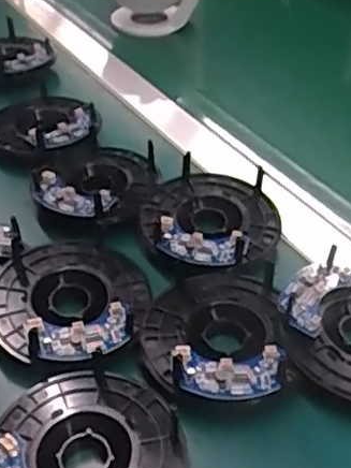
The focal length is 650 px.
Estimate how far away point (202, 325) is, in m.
0.382
